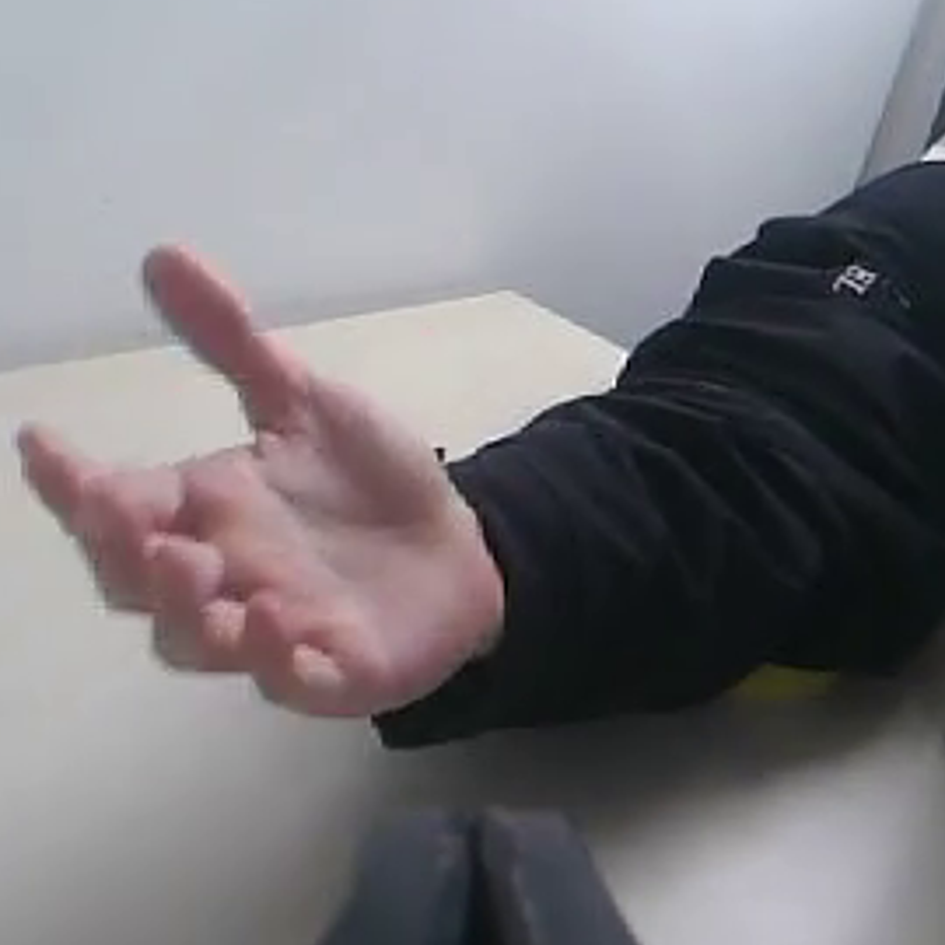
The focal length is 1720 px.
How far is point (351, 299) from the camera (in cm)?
105.5
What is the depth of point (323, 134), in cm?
96.2
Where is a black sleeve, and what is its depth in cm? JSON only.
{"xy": [845, 435], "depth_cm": 70.0}
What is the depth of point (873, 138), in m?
1.57
